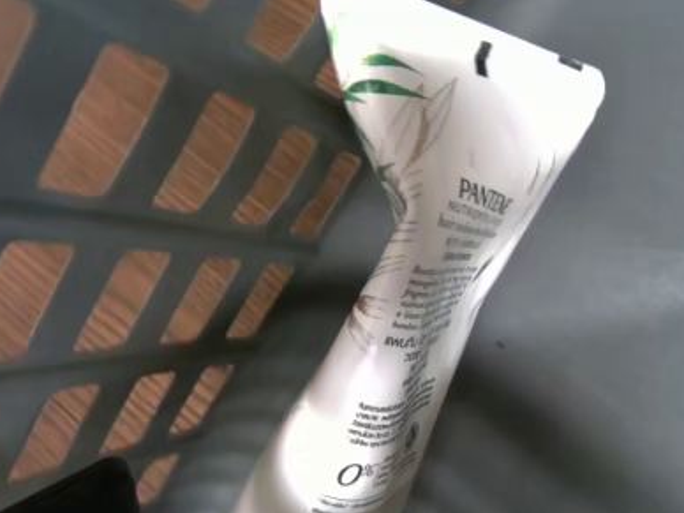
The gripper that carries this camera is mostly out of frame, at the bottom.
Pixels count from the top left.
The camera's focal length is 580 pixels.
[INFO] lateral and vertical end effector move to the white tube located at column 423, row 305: right by 0.0 inches, up by 0.6 inches
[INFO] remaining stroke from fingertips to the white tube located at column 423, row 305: 1.5 inches
